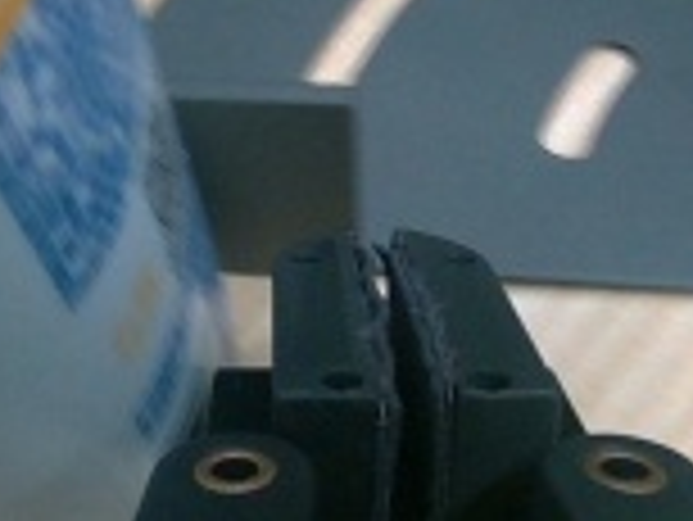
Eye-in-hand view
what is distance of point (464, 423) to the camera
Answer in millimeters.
Roughly 77 millimeters.
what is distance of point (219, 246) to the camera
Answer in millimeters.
Roughly 139 millimeters.
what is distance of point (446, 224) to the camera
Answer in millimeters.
Roughly 150 millimeters.
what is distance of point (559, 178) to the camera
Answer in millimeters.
Roughly 153 millimeters.
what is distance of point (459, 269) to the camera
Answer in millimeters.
Roughly 100 millimeters.
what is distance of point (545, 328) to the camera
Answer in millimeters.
Roughly 141 millimeters.
